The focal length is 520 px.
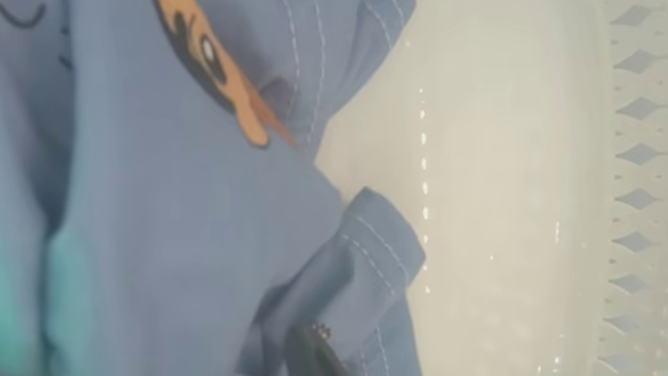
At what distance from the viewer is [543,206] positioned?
0.18m

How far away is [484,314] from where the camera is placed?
0.19 metres

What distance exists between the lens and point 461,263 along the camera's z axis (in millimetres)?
192

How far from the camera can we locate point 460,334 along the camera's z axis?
19.3cm

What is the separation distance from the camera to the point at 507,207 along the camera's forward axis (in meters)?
0.19

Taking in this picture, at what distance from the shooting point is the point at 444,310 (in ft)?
0.63

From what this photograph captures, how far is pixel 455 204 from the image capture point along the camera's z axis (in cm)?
18.9

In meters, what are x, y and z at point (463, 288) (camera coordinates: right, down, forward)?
(0.044, 0.036, 0.193)

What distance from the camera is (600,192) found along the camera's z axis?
0.17m

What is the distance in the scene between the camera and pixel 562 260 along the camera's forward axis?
18.4cm
